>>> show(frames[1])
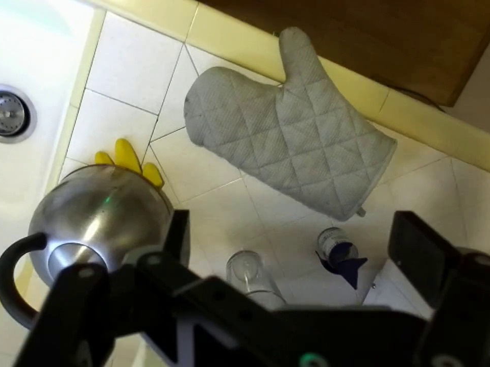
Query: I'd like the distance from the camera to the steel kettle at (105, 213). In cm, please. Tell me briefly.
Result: It's roughly 45.1cm from the lens.
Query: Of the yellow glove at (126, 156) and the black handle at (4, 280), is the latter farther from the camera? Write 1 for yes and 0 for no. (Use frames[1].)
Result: 0
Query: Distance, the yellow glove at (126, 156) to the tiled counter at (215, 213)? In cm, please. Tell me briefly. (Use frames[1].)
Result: Somewhere around 16.9cm.
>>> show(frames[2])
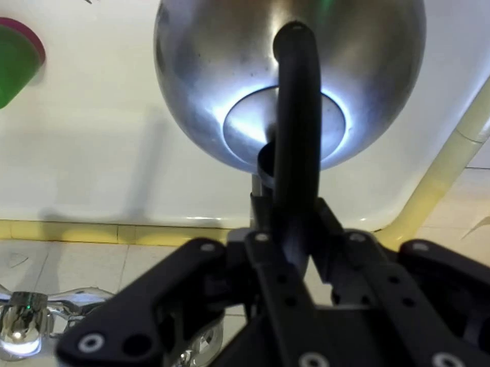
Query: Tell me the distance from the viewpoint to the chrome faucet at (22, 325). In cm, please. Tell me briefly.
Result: Depth: 33.5cm.
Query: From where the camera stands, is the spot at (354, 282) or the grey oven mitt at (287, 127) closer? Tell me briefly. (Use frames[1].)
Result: The grey oven mitt at (287, 127) is nearer.
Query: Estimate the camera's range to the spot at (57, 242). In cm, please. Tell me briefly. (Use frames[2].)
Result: 51.3cm or so.
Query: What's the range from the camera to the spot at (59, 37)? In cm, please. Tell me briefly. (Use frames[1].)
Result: Maybe 49.2cm.
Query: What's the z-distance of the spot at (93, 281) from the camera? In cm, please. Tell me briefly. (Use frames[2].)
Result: The camera is 47.8cm from the spot at (93, 281).
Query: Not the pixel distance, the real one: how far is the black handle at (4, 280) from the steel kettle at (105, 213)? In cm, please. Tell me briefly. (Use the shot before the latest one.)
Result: 12.8cm or so.
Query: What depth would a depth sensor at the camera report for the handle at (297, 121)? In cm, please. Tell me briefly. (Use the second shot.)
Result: It's roughly 14.7cm from the lens.
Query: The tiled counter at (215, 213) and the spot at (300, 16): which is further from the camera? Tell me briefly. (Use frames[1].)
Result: The farther one is the spot at (300, 16).
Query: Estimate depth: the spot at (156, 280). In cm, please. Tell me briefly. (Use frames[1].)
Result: About 10.4cm from the camera.
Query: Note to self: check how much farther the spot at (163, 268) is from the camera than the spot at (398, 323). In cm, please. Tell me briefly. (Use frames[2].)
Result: The gap is 2.5cm.
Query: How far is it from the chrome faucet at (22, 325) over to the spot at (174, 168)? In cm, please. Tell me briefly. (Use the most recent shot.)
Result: About 26.2cm.
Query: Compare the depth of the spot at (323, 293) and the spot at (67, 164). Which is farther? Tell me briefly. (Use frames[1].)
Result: That would be the spot at (323, 293).
